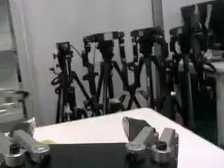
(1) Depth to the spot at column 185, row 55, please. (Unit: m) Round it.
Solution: about 1.52 m
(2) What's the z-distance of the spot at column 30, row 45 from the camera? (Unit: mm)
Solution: about 1583 mm
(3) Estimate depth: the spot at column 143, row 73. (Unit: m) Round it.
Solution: about 1.68 m
